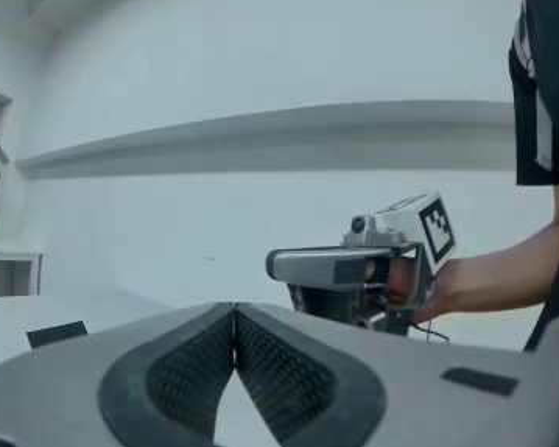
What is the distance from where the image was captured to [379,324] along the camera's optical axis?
0.212 meters

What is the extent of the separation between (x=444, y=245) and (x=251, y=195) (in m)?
0.704

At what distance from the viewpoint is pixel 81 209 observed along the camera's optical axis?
1118 mm

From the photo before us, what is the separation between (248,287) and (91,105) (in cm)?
133.0

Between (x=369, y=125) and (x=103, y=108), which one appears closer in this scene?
(x=369, y=125)

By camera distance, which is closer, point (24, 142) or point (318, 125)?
point (318, 125)

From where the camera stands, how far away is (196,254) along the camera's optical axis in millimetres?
908

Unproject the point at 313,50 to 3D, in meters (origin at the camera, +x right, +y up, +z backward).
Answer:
(0.138, 0.566, -0.665)

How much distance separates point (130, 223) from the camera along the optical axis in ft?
3.295

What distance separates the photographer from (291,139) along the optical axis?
0.829m

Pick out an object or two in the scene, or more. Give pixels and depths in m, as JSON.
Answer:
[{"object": "container", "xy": [58, 334], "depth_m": 0.277}]

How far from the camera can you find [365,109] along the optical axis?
65.3 centimetres

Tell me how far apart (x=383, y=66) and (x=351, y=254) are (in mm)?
702

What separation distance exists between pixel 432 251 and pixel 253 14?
1.041m

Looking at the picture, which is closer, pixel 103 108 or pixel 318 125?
pixel 318 125

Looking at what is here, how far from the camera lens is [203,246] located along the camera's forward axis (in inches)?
35.48

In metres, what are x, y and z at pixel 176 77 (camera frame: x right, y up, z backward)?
(-0.419, 0.618, -0.805)

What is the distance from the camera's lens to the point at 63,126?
1.044 m
